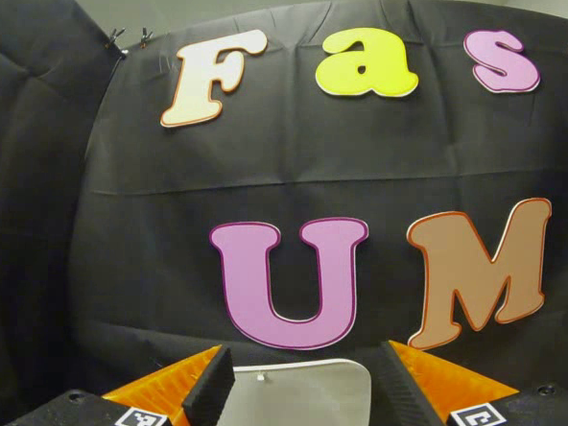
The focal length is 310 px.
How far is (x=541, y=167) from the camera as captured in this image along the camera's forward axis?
44.2cm

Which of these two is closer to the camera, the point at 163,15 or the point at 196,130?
the point at 196,130

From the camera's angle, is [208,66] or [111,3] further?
[111,3]

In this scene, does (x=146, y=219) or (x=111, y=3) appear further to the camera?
(x=111, y=3)

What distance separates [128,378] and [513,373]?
886mm

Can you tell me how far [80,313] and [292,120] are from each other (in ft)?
2.40

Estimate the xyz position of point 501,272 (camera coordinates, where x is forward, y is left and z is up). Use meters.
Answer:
(0.451, -0.401, -0.132)

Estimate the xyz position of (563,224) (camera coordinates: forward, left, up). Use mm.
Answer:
(417, -560, -35)

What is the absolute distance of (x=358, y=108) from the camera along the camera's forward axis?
569mm

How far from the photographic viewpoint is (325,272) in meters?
0.54

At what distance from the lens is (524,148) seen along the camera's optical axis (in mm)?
458

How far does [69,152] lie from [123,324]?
487 mm

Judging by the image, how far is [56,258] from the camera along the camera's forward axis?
0.56m

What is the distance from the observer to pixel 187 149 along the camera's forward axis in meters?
0.64

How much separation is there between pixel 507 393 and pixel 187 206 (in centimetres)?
62.4

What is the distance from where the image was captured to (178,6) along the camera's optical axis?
144.0 centimetres

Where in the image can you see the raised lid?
(295,416)

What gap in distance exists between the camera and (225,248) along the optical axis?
1.932ft
